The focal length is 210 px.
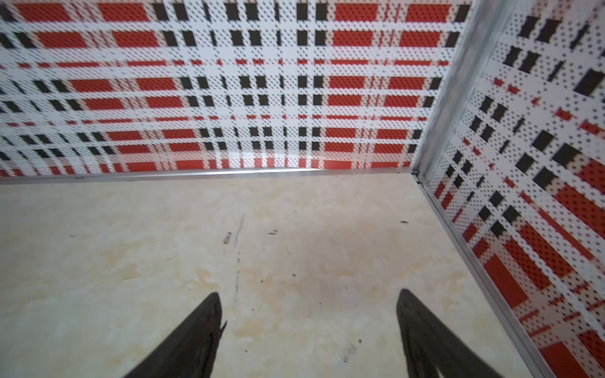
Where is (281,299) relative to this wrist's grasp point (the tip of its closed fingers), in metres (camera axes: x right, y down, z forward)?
(-0.032, 0.095, 0.192)

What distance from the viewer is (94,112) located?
1.383 feet

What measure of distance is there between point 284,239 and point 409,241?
20.7cm

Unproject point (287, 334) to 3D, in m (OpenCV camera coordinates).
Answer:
(-0.024, 0.171, 0.259)

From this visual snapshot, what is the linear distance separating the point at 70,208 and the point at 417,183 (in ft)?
2.28

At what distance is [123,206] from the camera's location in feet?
1.32

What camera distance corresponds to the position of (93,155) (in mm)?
486

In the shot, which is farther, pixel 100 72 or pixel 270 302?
pixel 100 72

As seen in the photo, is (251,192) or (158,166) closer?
(251,192)

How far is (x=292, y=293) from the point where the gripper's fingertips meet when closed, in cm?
21.8

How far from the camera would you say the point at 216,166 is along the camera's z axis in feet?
1.69

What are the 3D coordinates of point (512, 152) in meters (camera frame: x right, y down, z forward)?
(0.307, -0.046, 0.315)

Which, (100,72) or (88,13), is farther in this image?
(100,72)

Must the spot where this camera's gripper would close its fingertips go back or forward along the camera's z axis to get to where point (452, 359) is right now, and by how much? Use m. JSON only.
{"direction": "back", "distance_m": 0.036}

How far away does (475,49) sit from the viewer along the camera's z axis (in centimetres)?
35.0

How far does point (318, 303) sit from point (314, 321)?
0.02 m

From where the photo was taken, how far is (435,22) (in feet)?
1.12

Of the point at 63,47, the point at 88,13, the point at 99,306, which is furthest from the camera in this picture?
the point at 63,47

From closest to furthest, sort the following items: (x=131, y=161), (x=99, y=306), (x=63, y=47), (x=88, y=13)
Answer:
1. (x=99, y=306)
2. (x=88, y=13)
3. (x=63, y=47)
4. (x=131, y=161)

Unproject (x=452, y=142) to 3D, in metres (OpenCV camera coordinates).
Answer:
(0.299, -0.082, 0.435)

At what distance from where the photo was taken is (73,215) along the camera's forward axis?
1.265 ft

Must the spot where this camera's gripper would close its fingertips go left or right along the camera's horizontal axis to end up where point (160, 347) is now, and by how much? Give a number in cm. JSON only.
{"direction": "left", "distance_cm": 4.6}

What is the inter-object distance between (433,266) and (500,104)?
0.26 meters

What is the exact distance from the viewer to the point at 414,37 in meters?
0.36

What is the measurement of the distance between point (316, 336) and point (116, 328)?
248mm

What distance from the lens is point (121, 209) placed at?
1.304ft

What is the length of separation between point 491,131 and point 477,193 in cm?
10.1
